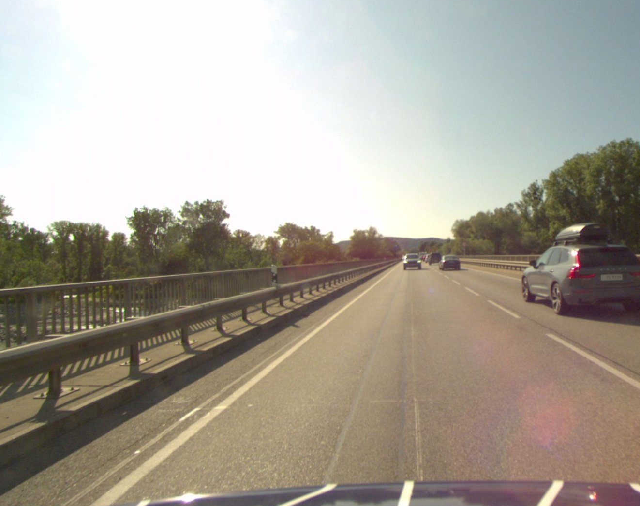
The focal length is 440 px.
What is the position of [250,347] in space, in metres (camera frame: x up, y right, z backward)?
(-1.80, -1.21, -8.84)

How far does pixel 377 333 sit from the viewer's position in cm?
926

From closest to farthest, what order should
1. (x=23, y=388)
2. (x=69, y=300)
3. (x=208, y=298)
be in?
(x=23, y=388)
(x=69, y=300)
(x=208, y=298)

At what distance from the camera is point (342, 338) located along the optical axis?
9077 mm

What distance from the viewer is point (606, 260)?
8.07m

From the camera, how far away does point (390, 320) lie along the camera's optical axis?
36.2ft

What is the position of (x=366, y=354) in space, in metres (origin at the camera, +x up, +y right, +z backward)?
(-1.70, 0.84, -7.37)

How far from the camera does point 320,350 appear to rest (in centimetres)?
799

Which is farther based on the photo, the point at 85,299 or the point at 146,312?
the point at 146,312

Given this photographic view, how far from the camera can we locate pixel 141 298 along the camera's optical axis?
8.79 meters

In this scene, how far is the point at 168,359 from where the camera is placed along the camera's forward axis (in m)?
7.41

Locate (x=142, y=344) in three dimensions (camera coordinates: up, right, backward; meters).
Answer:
(-1.17, -2.16, -6.18)

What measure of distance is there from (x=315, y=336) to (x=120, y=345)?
4373mm

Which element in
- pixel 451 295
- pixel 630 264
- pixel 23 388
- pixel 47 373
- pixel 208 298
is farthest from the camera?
pixel 451 295

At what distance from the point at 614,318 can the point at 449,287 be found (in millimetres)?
10787

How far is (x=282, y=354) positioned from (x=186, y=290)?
3.43m

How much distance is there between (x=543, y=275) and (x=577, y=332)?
2.68 m

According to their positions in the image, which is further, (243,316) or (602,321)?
(243,316)

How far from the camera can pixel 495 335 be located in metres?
7.93

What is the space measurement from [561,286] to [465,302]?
490cm

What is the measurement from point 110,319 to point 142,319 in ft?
2.77

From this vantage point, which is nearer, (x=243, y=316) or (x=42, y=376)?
(x=42, y=376)

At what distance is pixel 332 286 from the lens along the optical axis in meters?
20.9
